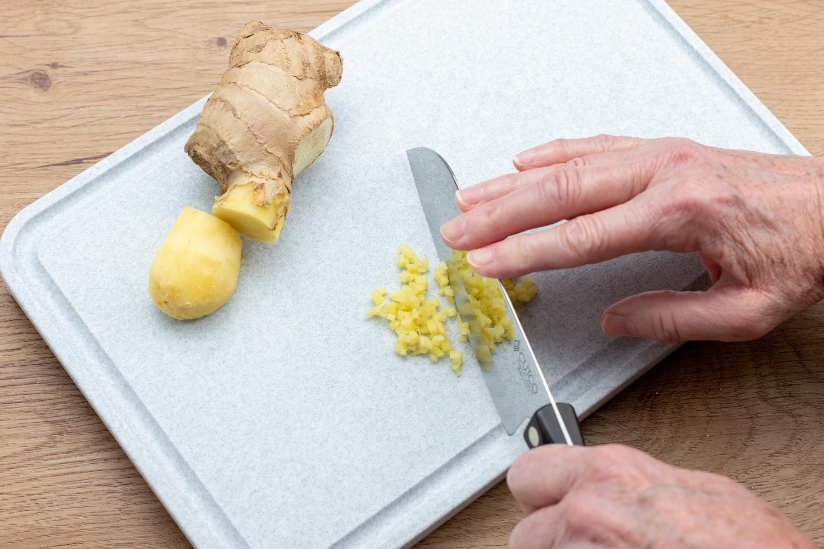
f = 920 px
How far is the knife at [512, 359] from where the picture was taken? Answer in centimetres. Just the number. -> 40.4
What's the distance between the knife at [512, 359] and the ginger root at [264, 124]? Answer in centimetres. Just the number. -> 15.4
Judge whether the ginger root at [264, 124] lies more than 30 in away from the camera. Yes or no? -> No.
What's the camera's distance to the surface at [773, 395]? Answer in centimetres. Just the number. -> 44.0
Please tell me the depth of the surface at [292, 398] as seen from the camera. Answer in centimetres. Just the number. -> 42.1
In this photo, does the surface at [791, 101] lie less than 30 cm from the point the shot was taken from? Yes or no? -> No.
